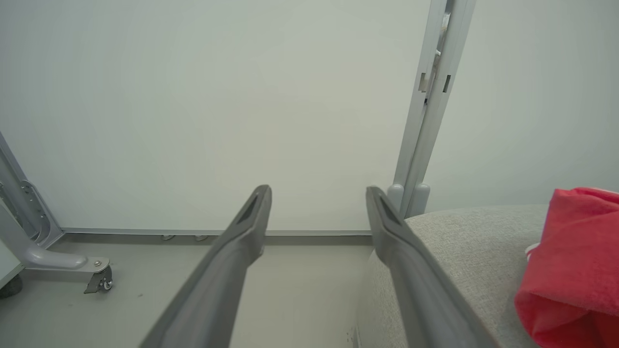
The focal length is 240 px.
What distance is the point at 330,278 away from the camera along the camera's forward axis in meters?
0.58

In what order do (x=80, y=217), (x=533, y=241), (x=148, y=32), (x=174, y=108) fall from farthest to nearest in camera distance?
(x=80, y=217), (x=174, y=108), (x=148, y=32), (x=533, y=241)

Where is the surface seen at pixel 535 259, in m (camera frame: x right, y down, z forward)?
(0.165, 0.062, 0.165)

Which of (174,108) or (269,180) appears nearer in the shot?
(174,108)

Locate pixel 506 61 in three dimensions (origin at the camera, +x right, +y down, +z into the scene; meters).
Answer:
(0.371, -0.212, 0.431)

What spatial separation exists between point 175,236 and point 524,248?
30.53 inches

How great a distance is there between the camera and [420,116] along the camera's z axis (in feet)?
1.60

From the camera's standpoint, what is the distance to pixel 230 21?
15.60 inches

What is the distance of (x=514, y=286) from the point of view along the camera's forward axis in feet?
0.67

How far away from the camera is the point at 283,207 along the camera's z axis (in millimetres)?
589

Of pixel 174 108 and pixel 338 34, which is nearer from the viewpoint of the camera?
pixel 338 34

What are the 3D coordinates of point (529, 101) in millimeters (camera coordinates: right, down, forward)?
(449, -148, 464)

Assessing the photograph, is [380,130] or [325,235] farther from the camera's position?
[325,235]

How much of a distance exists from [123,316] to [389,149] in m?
0.68

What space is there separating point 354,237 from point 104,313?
62.4 centimetres

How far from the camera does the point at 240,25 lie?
40.1 cm

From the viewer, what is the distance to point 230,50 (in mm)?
420

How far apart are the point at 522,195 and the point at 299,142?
1.848 ft

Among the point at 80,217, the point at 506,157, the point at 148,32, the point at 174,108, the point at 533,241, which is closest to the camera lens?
the point at 533,241

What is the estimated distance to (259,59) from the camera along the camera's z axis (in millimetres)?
429

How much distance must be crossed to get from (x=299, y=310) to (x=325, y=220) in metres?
0.21

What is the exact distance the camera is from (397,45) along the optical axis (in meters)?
0.42

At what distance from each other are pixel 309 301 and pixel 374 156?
35.5cm
